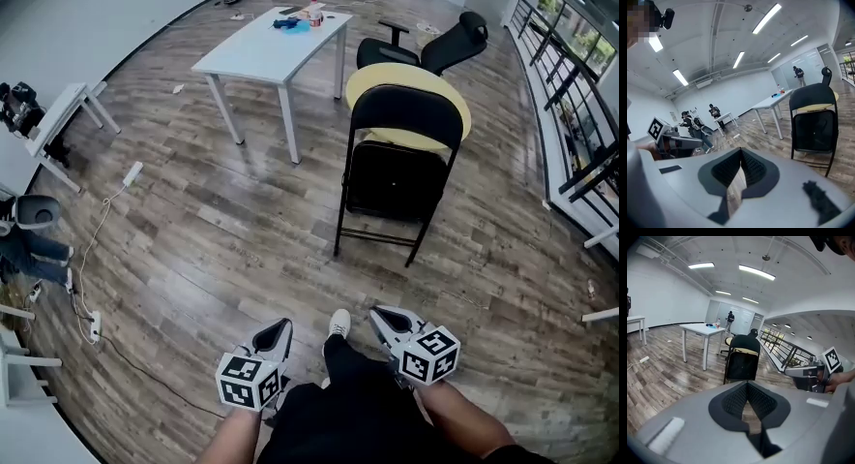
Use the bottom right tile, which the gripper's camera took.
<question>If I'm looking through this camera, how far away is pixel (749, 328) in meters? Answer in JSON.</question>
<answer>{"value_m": 5.75}</answer>
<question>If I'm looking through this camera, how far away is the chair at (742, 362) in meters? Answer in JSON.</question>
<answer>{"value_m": 0.91}</answer>
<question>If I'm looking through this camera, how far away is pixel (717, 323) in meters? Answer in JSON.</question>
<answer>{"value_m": 1.36}</answer>
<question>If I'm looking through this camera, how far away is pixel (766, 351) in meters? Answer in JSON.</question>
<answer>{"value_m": 3.50}</answer>
